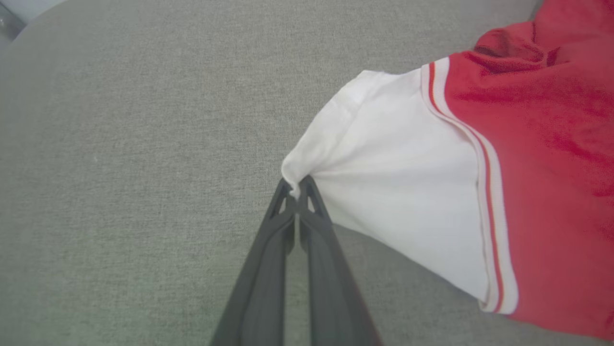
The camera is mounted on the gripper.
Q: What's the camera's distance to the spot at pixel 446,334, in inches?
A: Its depth is about 4.9 inches.
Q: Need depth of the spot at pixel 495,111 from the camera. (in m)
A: Close to 0.159 metres.
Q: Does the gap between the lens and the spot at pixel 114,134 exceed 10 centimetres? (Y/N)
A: Y
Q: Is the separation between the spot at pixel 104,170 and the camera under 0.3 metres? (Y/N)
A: Y
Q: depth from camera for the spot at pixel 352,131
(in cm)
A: Maybe 14.3 centimetres.
